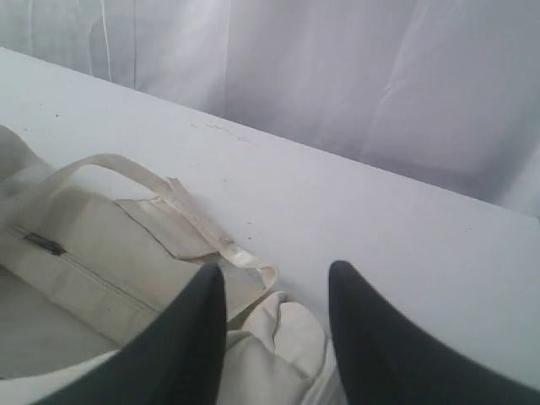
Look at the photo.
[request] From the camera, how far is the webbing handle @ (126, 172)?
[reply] Looks like 46.8 cm.
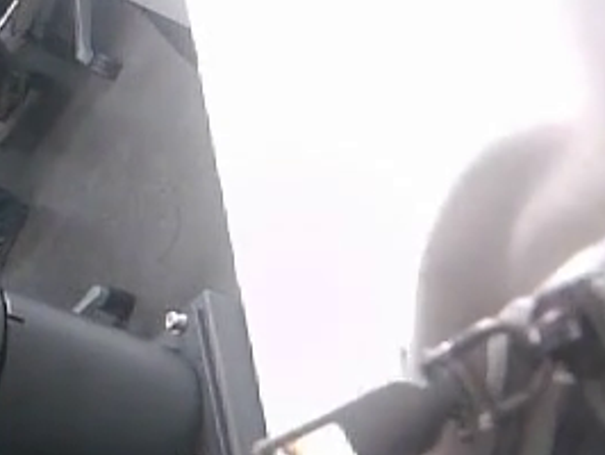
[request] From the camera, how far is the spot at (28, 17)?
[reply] Looks like 279.9 cm.
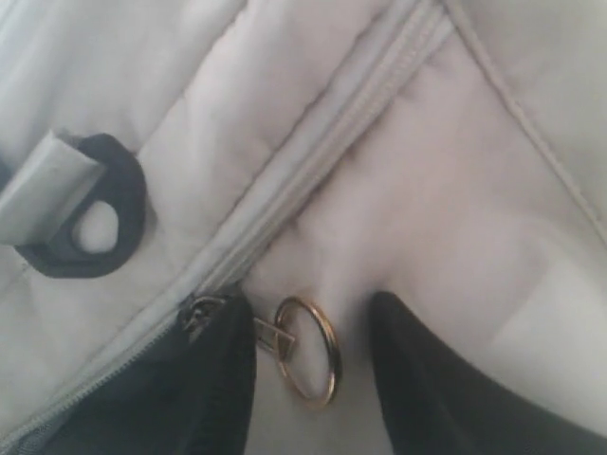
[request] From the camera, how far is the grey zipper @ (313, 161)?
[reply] Looks like 9.9 cm.
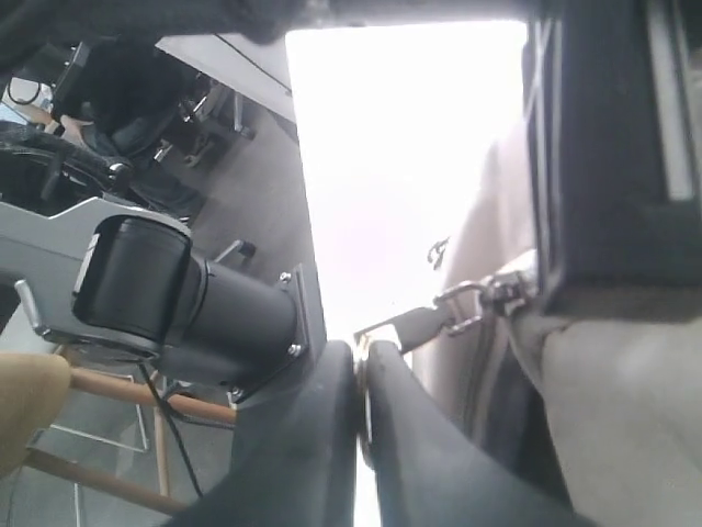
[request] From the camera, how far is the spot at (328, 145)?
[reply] Looks like 52.5 cm.
